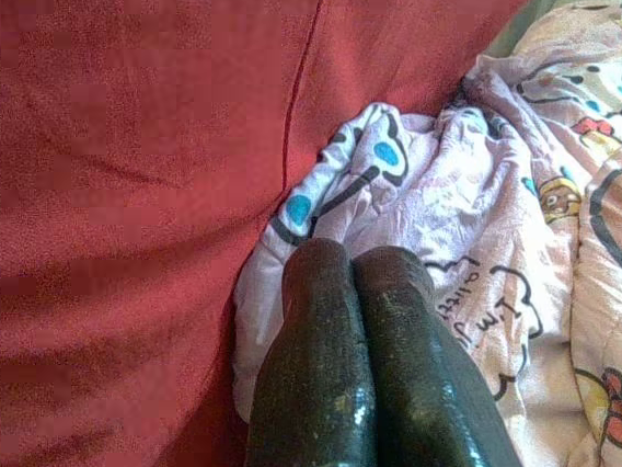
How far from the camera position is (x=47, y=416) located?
0.635ft

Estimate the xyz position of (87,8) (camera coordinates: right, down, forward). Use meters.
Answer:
(-0.054, -0.054, 0.108)

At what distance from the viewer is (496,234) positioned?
38.2cm

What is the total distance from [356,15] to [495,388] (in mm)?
268

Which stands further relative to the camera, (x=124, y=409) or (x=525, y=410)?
(x=525, y=410)

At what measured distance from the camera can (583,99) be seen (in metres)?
0.661

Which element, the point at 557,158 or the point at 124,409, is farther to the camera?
the point at 557,158

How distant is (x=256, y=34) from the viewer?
170 millimetres

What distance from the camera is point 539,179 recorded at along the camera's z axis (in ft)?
1.556

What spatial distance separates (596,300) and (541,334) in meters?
0.050

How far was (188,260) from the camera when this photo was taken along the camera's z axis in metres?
0.225

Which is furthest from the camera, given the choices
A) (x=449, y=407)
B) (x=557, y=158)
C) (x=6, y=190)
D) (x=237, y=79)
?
(x=557, y=158)

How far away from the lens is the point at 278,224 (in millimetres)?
355

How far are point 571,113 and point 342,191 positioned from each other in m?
0.455

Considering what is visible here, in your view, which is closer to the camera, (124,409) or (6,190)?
(6,190)

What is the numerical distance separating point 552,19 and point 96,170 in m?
1.108

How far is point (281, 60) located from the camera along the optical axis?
0.649 feet

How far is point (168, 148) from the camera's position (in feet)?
0.529

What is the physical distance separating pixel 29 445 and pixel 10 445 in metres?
0.013

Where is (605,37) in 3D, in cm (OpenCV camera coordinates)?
(56.8, -37.8, 84.4)

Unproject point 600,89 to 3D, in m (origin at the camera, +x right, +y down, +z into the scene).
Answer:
(0.454, -0.226, 0.684)

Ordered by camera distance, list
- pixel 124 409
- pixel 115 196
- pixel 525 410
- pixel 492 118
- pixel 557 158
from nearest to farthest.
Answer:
pixel 115 196, pixel 124 409, pixel 525 410, pixel 557 158, pixel 492 118

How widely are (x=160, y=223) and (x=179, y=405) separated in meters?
0.207
